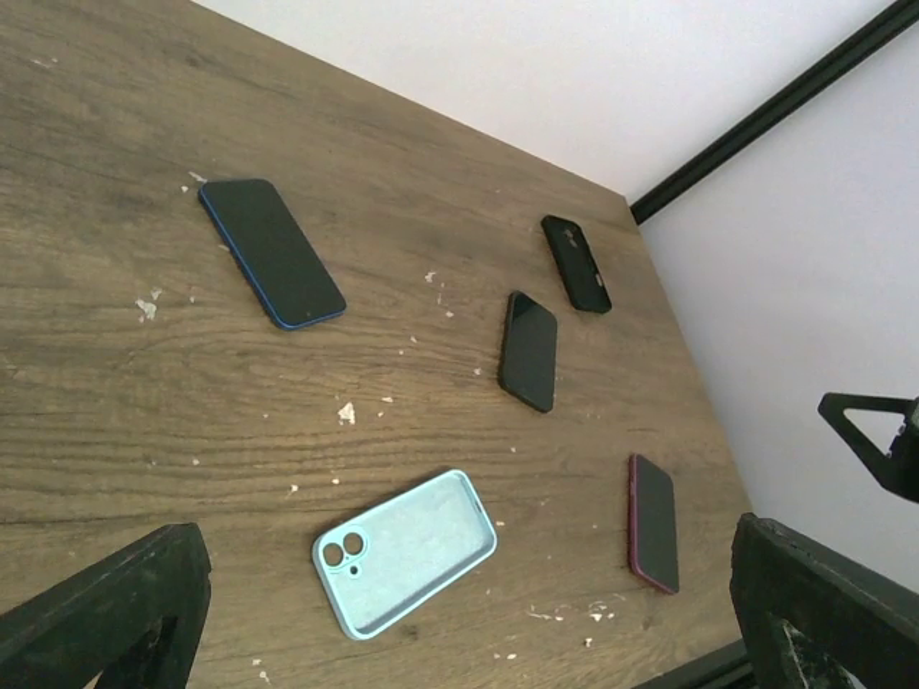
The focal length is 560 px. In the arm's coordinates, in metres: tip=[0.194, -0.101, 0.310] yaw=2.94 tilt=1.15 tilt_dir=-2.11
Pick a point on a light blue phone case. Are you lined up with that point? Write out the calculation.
Light blue phone case: pixel (428, 534)
Spot straight below the gripper: (136, 677)
Gap right in the picture ≈ 0.180 m
Gap up in the picture ≈ 0.106 m
Picture right, in the arm's axes = (cos(yaw), sin(yaw)) = (cos(2.94), sin(2.94)) = (-0.980, 0.200)
Picture up, in the arm's axes = (-sin(yaw), cos(yaw)) = (-0.200, -0.980)
Move = gap right * picture right + gap up * picture up = 0.180 * (-0.980, 0.200) + 0.106 * (-0.200, -0.980) = (-0.198, -0.068) m
Goal = tip + move = (0.194, -0.101) + (-0.198, -0.068) = (-0.004, -0.169) m
Distance to move = sqrt((-0.198)^2 + (-0.068)^2) = 0.209 m
Lined up (within 0.02 m)? 0.209 >= 0.02, so no
